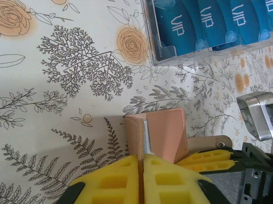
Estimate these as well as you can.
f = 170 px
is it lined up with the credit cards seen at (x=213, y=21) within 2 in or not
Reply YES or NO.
NO
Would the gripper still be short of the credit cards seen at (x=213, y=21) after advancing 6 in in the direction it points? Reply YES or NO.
NO
